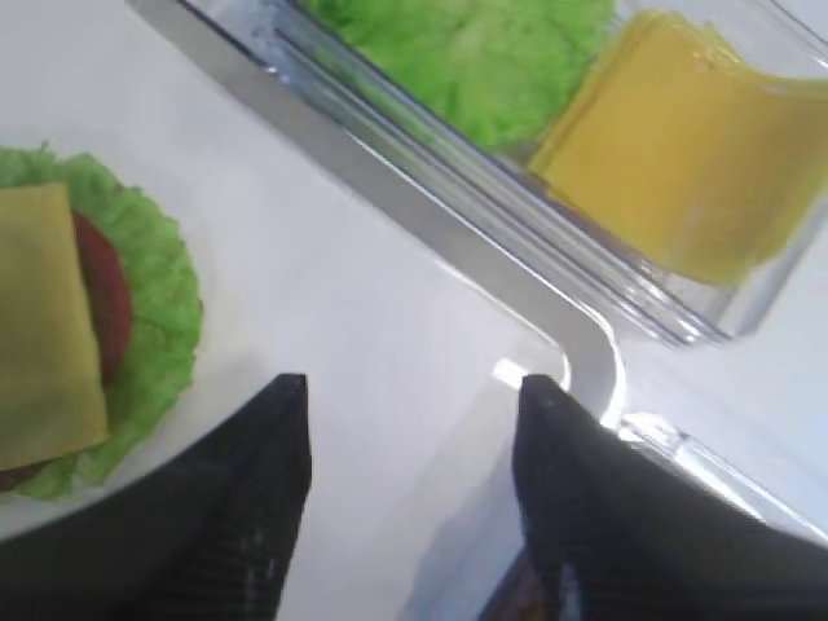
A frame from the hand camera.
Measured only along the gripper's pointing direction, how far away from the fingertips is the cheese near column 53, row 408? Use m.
0.059 m

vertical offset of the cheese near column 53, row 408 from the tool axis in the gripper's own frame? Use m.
0.033 m down

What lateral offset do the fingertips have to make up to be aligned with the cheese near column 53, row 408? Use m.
0.107 m to the left

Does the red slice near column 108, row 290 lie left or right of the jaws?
left

